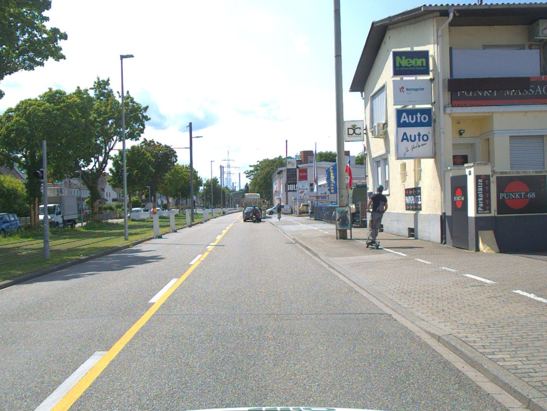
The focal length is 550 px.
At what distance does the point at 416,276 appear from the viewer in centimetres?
1109

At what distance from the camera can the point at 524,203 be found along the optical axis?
15272 millimetres

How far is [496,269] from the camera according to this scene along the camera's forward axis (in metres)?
11.3

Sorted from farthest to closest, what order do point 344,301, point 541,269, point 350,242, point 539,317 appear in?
1. point 350,242
2. point 541,269
3. point 344,301
4. point 539,317

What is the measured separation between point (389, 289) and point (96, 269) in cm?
817

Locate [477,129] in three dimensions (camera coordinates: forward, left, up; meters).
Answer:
(18.58, -6.80, 2.42)

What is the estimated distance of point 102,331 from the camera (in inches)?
257

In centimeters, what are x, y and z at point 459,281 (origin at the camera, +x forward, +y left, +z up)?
(1007, -336, -131)

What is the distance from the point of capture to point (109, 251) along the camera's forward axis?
66.2 ft

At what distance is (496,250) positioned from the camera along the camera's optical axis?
48.3ft

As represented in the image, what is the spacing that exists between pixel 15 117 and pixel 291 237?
2072 cm

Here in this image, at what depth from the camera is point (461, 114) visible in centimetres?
1776

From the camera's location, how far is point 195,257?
649 inches

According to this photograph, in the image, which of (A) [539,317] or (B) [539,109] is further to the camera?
(B) [539,109]

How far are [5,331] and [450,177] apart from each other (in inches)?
534

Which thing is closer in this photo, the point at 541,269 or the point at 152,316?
the point at 152,316

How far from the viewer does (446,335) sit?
6.23m

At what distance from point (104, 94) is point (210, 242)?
3728 centimetres

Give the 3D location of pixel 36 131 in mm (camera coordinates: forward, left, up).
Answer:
(36034, 15625, 4675)

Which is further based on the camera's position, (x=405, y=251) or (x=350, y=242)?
(x=350, y=242)

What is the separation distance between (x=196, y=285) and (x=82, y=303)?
2.31m

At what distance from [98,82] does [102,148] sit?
8.37 meters

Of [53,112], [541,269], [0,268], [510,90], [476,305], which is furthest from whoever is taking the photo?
[53,112]
